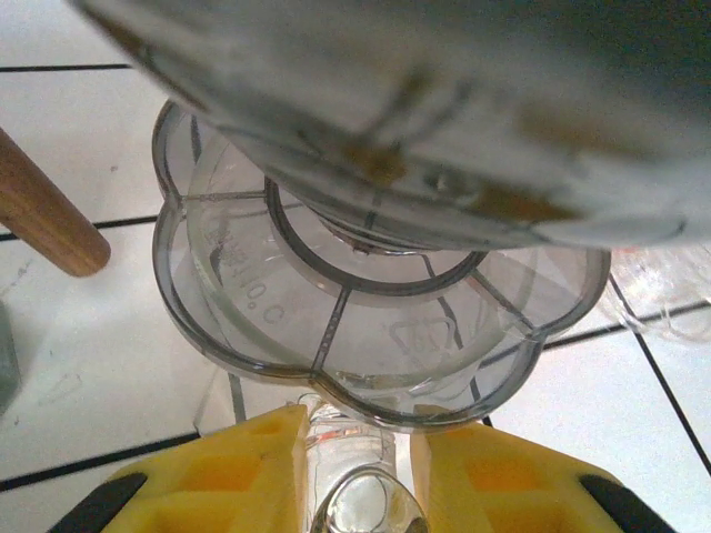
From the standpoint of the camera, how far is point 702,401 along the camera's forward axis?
0.216 meters

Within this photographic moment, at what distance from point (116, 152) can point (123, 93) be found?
3.9 centimetres

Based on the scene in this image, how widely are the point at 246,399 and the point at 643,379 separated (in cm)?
19.1

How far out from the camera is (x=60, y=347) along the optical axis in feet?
0.567

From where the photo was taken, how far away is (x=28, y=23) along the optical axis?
0.239 metres

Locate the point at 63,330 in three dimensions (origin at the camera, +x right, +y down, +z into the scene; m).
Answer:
(-0.117, 0.025, 0.176)

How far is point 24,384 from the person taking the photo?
0.165 meters

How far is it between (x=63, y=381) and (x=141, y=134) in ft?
0.408

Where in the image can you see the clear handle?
(361, 444)

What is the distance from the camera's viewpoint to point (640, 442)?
201mm

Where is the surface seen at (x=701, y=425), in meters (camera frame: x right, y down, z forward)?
(0.168, 0.076, 0.210)

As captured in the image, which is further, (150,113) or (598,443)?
(150,113)

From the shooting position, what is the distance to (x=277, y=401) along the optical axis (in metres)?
0.180

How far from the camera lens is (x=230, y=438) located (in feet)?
0.249

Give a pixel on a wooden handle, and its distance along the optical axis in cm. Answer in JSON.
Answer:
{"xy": [44, 211], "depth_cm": 13.7}

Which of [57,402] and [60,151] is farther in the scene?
[60,151]

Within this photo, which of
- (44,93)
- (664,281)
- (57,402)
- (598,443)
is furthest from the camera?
(664,281)

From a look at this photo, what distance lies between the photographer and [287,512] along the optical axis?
0.230 ft
